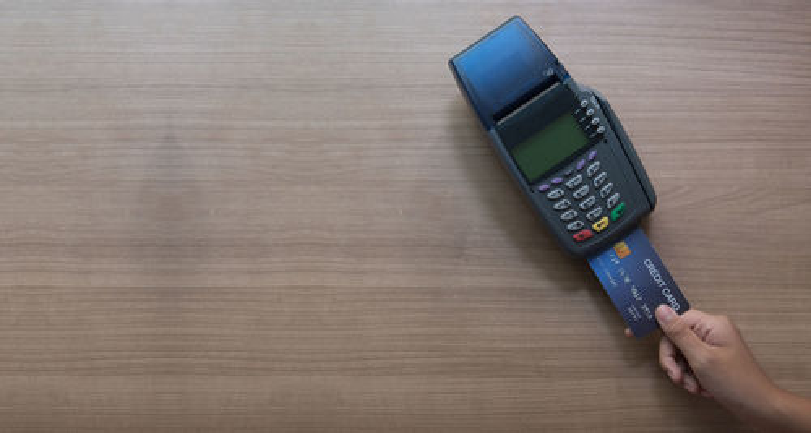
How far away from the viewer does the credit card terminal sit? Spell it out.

Thirty-one inches.

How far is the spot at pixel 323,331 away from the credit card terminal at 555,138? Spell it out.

Ten inches.

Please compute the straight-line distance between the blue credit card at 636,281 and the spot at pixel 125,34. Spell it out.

Eighteen inches.

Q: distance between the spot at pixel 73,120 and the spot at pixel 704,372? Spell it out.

Twenty-two inches.

